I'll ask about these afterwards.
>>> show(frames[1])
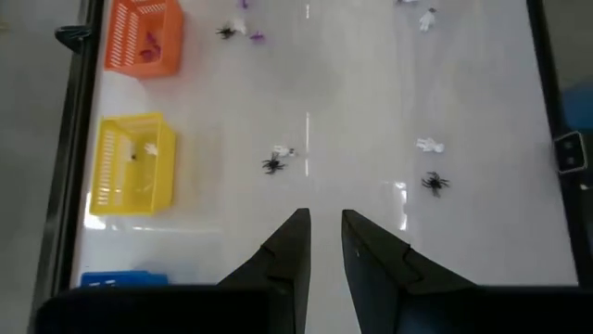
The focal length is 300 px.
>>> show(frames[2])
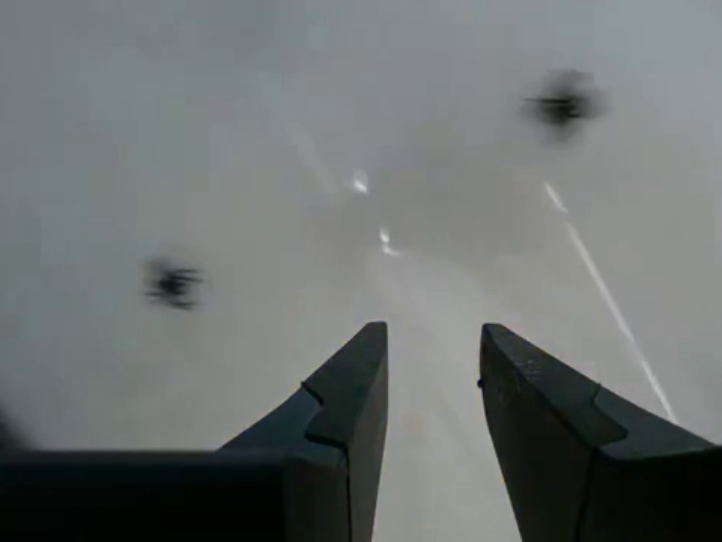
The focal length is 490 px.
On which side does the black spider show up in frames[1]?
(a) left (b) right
b
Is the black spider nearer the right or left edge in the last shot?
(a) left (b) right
a
